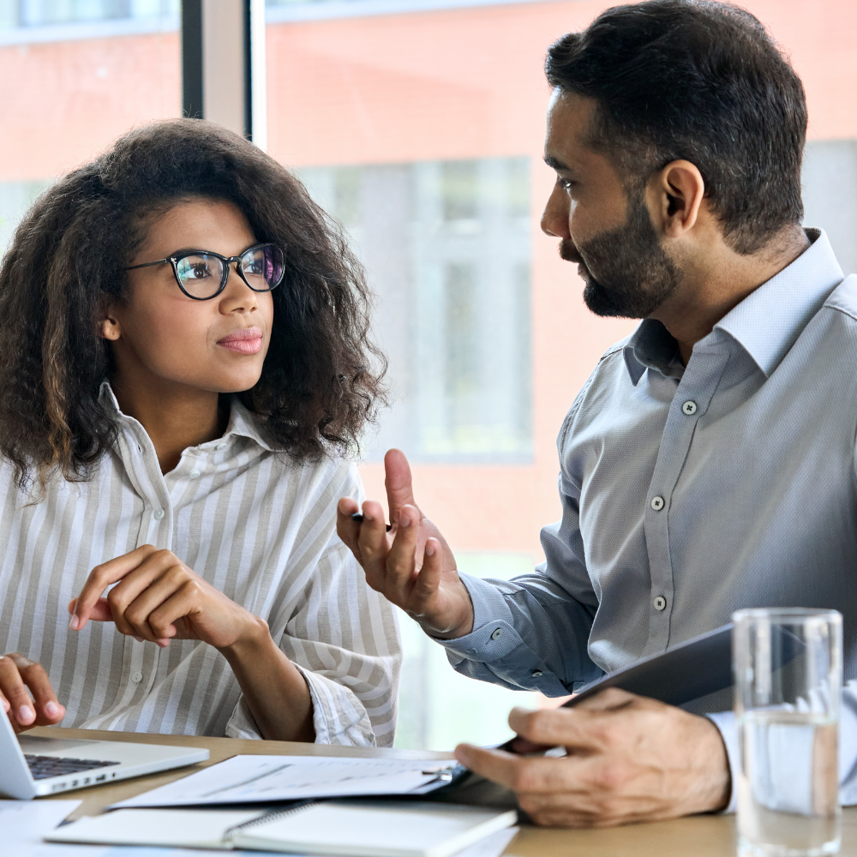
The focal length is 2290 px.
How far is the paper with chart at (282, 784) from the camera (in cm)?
174.6
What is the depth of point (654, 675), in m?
1.698
